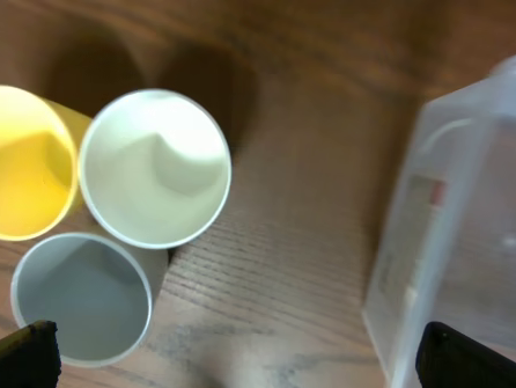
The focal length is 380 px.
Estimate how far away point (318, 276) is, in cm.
27.5
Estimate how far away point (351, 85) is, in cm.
24.9
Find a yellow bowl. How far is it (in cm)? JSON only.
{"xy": [7, 133], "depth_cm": 22.6}
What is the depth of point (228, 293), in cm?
28.2
